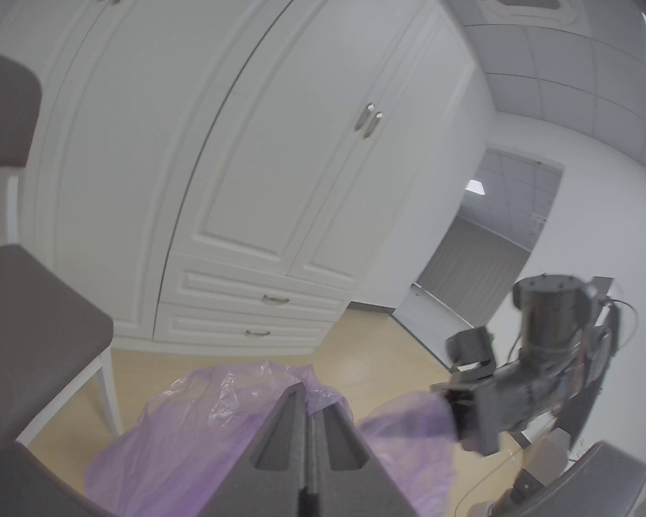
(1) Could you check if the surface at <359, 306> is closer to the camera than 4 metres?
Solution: yes
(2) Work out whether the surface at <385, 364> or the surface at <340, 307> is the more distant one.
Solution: the surface at <385, 364>
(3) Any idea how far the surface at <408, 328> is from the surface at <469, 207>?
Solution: 4.60 metres
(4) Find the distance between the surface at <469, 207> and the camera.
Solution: 5.15 metres
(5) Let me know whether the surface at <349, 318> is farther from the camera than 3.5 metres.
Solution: no
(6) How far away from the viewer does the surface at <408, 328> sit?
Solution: 2.42 metres
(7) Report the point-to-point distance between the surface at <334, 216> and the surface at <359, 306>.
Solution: 1.57 metres
